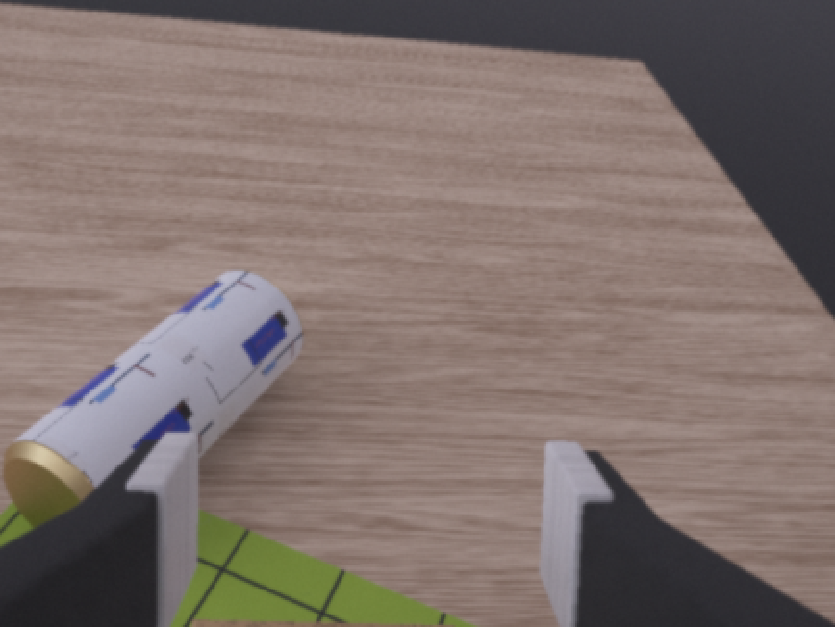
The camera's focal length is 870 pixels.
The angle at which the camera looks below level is 39°.
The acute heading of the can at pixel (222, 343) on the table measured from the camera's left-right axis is 64°.
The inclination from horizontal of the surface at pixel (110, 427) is 19°.
